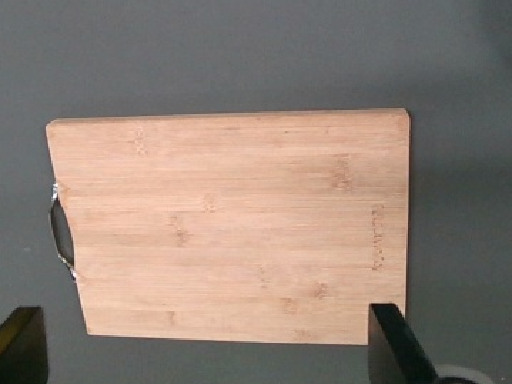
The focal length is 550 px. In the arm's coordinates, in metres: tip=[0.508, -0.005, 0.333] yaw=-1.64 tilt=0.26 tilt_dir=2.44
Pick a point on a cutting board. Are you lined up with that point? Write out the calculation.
Cutting board: pixel (221, 226)
Where the gripper would land: (291, 89)
Gap right in the picture ≈ -0.064 m
Gap up in the picture ≈ -0.131 m
Picture right, in the arm's axes = (cos(yaw), sin(yaw)) = (cos(-1.64), sin(-1.64)) = (-0.069, -0.998)
Picture up, in the arm's axes = (-sin(yaw), cos(yaw)) = (0.998, -0.069)
Move = gap right × picture right + gap up × picture up = -0.064 × (-0.069, -0.998) + (-0.131) × (0.998, -0.069) = (-0.126, 0.073) m
New position = tip + move = (0.508, -0.005) + (-0.126, 0.073) = (0.382, 0.068) m
Length of the move = √((-0.126)² + 0.073²) = 0.146 m
Lined up (within 0.02 m)? 0.146 ≥ 0.02, so no
